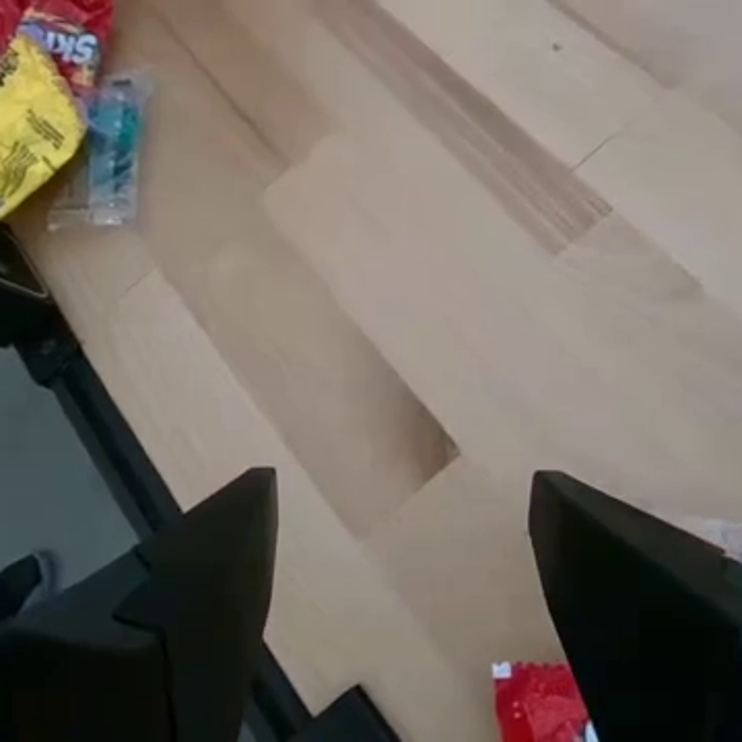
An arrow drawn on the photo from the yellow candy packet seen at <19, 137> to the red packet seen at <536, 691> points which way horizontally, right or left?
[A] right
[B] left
[A]
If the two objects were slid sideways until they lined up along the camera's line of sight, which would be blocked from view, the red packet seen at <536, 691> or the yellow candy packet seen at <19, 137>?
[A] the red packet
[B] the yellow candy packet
[B]
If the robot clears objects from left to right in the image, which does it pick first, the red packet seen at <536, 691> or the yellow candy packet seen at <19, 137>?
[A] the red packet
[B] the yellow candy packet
[B]
